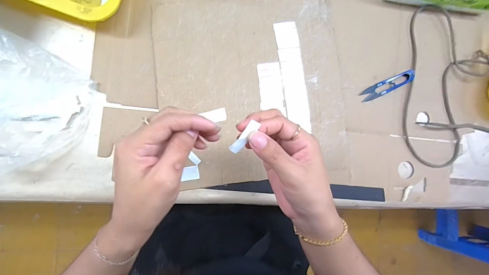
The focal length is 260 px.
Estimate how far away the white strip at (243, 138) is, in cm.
23.7
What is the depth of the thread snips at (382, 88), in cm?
43.5
